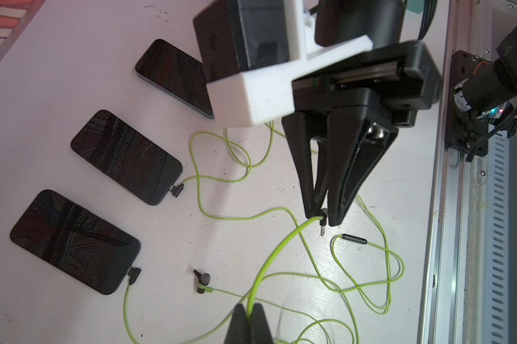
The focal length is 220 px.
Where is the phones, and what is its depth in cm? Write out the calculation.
Location: (129, 157)
Edge pixels: (84, 126), (170, 187)
Span in pixels = sqrt((170 - 84)**2 + (187 - 126)**2) = 105 px
Real span ~ 15.0 cm
Depth = focal length * real span / span in pixels = 220 * 15.0 / 105 = 31.4 cm
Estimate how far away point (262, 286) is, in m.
0.30
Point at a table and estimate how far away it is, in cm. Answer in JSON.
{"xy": [31, 324], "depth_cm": 26.1}
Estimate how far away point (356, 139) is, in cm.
13.9
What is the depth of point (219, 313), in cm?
28.3
